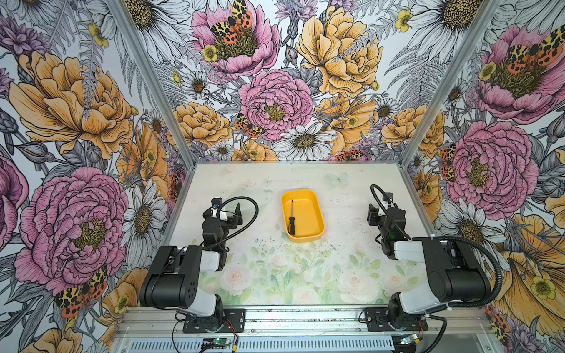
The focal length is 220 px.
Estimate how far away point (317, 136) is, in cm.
115.1
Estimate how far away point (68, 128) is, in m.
0.572
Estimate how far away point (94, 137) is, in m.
0.650
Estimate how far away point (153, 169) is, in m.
0.939
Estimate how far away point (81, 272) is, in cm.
61.2
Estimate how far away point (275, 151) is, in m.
1.228
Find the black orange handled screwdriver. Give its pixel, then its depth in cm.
(291, 230), 94.5 cm
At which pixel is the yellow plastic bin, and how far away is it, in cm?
(304, 205), 105.6 cm
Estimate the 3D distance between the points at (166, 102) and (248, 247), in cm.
72.6
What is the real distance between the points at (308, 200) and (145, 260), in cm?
72.1
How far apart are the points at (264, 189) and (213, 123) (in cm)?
40.6
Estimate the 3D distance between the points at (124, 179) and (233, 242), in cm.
45.2
